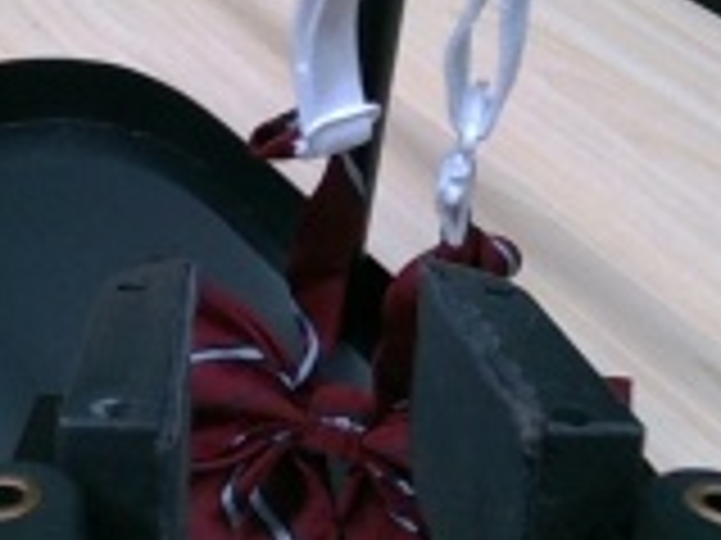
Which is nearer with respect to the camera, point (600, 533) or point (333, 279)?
point (600, 533)

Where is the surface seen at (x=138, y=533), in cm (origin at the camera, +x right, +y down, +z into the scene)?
(-1.7, 2.0, 7.2)

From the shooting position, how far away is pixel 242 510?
254 mm

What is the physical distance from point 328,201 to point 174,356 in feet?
0.43

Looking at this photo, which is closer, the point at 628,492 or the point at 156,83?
the point at 628,492

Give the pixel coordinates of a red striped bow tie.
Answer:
(315,492)

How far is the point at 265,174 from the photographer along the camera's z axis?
31.2 centimetres

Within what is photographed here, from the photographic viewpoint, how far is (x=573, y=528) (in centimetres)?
7.7

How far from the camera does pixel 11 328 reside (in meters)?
0.29

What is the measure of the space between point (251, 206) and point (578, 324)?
0.11 meters

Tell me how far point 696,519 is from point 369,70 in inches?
6.32

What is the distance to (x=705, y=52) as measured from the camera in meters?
0.41

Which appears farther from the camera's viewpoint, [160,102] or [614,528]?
[160,102]

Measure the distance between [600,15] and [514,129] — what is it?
3.24 inches

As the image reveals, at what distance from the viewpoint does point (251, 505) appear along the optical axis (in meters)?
0.25

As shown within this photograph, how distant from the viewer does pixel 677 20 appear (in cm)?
42.6

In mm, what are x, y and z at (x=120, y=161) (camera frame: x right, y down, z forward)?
(-86, -39, 342)

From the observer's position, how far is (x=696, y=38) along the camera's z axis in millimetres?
420
